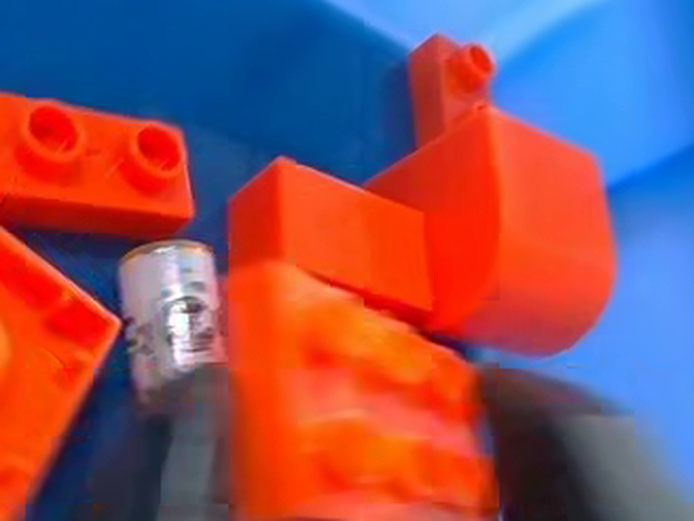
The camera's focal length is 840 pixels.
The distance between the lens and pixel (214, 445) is 7.6 cm.
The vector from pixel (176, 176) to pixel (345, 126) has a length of 5.9 cm.
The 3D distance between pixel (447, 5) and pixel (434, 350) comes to 10.6 cm.
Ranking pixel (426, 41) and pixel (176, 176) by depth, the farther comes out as pixel (426, 41).
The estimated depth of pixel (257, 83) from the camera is 16.8 cm.
